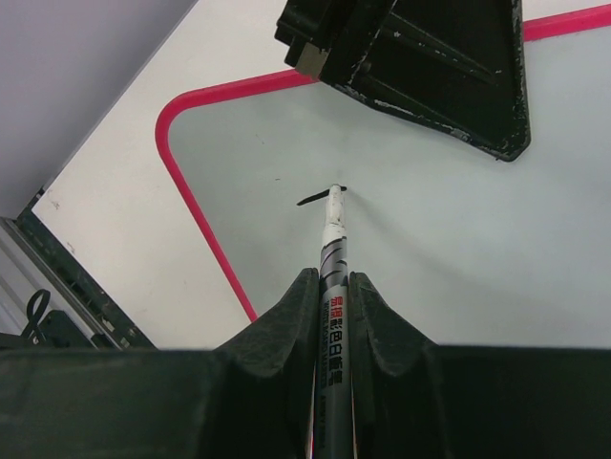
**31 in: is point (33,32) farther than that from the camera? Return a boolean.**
false

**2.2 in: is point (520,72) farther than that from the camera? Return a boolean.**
true

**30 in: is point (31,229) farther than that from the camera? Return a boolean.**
false

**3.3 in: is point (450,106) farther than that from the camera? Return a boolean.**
true

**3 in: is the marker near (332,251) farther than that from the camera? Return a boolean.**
true

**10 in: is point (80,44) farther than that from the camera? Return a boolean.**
true

